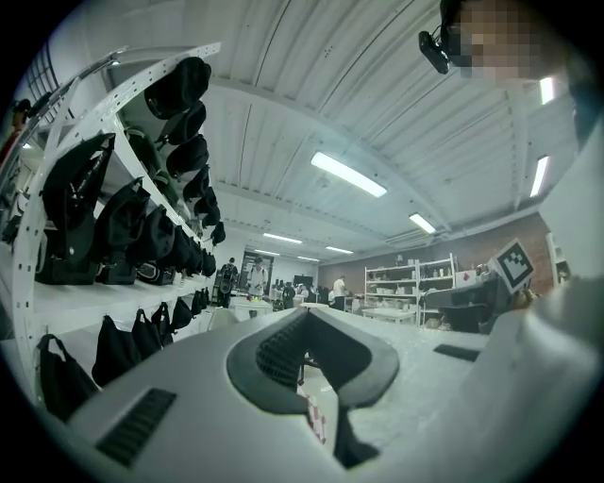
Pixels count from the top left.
1. Looking at this photo, what's the depth of the surface at (373, 217)? No need to be exact.
326 centimetres
2. Guess how far the surface at (282, 206) is from the lens. No need to be exact.
297 centimetres
3. Is the surface at (407, 210) less than 200 centimetres from the camera? True or false?
False
4. Does the surface at (290, 154) lie beyond 84 centimetres of the camera? True or false?
True
